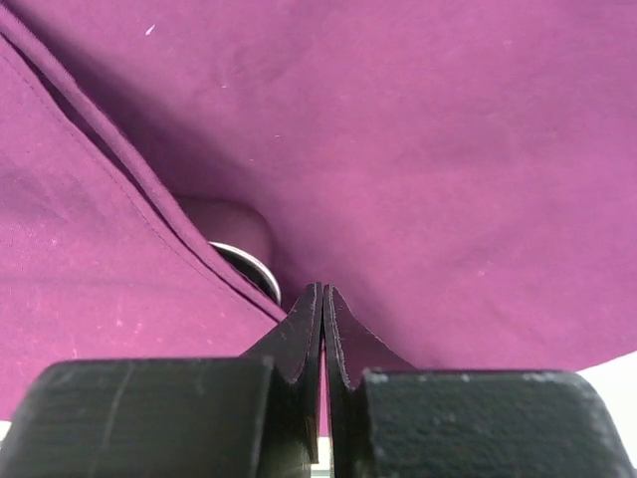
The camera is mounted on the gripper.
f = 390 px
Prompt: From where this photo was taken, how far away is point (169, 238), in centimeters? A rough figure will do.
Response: About 15 centimeters from the camera.

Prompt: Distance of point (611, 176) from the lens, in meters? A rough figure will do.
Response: Around 0.19 meters.

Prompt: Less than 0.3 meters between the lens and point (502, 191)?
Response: Yes

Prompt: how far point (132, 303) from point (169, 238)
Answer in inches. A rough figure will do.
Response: About 2 inches.

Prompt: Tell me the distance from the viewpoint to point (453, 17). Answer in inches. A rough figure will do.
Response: It's roughly 6 inches from the lens.

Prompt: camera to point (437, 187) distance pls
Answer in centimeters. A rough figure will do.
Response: Approximately 19 centimeters.

